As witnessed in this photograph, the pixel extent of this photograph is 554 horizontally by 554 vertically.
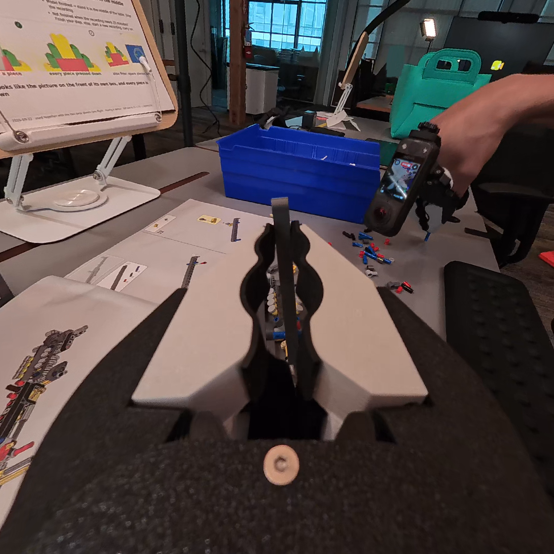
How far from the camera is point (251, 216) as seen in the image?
0.501 metres

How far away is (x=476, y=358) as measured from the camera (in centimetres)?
27.0

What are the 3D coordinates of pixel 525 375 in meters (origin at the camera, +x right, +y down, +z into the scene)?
(0.222, 0.086, 0.258)

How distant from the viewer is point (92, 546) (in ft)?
0.145

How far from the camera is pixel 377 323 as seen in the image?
0.083 meters

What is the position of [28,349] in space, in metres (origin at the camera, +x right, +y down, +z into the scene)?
(-0.208, 0.059, 0.257)

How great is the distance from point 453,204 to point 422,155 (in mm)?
88

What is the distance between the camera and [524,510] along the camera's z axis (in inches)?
1.92

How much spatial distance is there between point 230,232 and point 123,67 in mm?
282

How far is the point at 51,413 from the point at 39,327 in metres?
0.092

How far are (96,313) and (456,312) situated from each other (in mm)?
378

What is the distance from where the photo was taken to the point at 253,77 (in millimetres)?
4770

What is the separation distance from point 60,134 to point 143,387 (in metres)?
0.394

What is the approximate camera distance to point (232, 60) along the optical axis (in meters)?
3.975

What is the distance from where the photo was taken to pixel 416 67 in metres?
1.055

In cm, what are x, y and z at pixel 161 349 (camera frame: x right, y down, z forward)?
(-2.9, 1.8, 7.7)

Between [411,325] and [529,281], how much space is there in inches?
83.85

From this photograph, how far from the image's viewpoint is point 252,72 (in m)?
4.744
